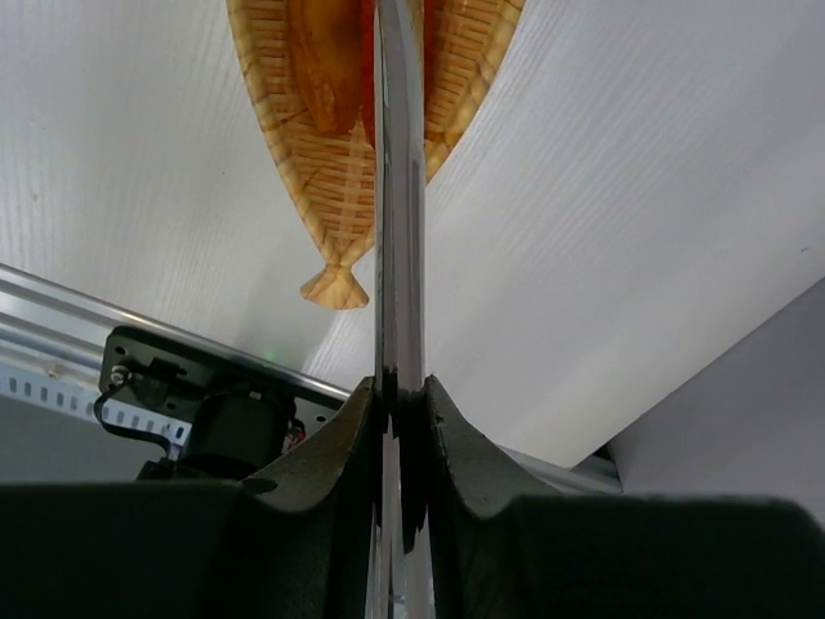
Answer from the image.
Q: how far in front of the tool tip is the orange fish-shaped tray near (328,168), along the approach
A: Something like 0.097 metres.
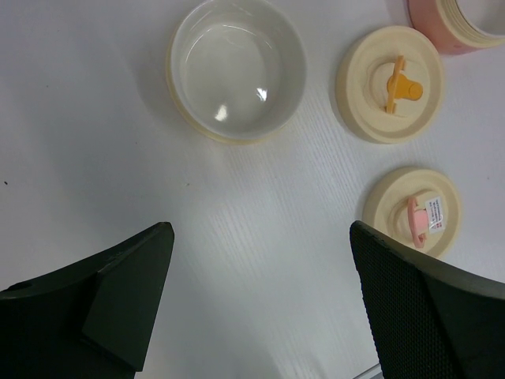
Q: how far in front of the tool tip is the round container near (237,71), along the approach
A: Something like 0.181 metres.
